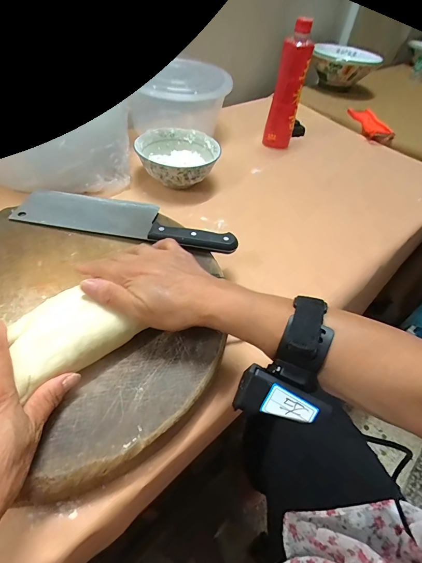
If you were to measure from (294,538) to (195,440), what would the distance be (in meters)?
0.18

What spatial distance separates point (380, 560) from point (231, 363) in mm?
210

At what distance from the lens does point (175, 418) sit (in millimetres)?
268

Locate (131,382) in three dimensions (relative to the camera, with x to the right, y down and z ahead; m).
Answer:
(-0.071, 0.089, 0.284)

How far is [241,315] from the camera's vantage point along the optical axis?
26.5 centimetres

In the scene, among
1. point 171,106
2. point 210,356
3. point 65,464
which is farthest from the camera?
point 171,106

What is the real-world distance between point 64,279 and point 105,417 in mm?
165

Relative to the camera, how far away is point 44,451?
241 mm

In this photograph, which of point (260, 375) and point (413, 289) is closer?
point (260, 375)

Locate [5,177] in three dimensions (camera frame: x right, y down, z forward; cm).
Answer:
(-31.3, -15.9, 48.7)

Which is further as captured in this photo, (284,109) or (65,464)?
(284,109)

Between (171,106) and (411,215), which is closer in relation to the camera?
(411,215)

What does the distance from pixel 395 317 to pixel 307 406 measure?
0.86m

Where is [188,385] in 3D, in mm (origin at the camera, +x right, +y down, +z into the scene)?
(-20, 94, 288)

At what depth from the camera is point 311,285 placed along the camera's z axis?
52.9 centimetres

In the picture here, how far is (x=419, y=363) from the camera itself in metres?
0.23

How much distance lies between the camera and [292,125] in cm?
70.5

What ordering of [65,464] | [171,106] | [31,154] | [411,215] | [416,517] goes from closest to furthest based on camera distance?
1. [65,464]
2. [416,517]
3. [31,154]
4. [411,215]
5. [171,106]

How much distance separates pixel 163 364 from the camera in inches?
11.79

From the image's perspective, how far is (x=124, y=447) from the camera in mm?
248

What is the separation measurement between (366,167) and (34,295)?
656mm

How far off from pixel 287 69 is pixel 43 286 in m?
0.62

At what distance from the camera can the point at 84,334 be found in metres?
0.27
